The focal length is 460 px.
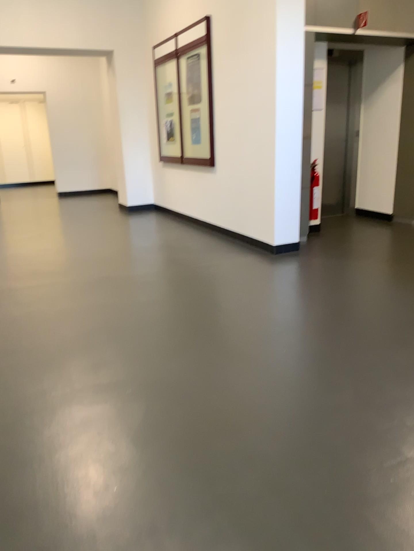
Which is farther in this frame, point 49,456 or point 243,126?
point 243,126

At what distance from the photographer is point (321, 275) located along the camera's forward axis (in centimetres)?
387

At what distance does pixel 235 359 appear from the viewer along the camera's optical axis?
2500 millimetres

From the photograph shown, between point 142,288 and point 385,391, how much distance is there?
212 cm

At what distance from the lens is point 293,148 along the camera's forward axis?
4.43 m

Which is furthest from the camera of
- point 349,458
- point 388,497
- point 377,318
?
point 377,318

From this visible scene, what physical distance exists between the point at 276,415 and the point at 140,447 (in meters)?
0.59

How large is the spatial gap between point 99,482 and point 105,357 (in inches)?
39.2

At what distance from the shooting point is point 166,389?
7.29ft

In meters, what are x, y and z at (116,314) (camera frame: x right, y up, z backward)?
(-0.62, -0.31, -3.19)

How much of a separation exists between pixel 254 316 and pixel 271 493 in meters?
1.60

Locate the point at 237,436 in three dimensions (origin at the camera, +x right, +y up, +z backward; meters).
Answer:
(0.12, -0.67, -1.84)

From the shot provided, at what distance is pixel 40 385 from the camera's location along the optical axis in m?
2.30

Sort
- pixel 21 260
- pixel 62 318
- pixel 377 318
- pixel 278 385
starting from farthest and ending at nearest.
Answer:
pixel 21 260 > pixel 62 318 > pixel 377 318 > pixel 278 385

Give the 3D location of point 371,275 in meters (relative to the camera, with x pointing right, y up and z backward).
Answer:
(1.37, -0.05, -3.82)

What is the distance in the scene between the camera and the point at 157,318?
3.10m

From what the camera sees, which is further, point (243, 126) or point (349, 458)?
point (243, 126)

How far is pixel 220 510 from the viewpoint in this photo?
4.86ft

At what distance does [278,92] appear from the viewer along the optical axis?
4160mm

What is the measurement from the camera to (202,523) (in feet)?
4.69

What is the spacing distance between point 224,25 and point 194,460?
14.3 ft

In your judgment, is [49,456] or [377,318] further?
[377,318]

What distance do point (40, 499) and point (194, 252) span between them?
3.38m
